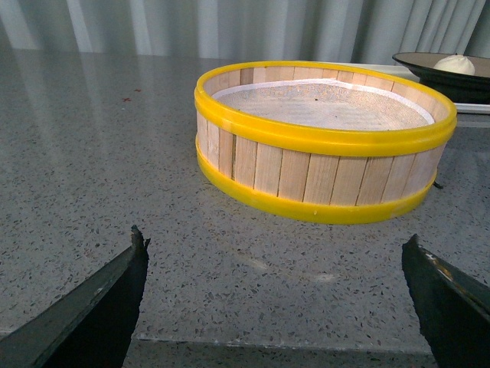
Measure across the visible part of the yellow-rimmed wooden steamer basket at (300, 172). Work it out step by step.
Actual size ≈ 18.2 cm
Edge pixels: (198, 127), (439, 157)
Size in pixels = sqrt((439 - 198)^2 + (157 - 127)^2) = 243 px
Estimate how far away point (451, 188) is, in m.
0.262
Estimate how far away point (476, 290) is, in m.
0.075
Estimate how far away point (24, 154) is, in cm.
28.0
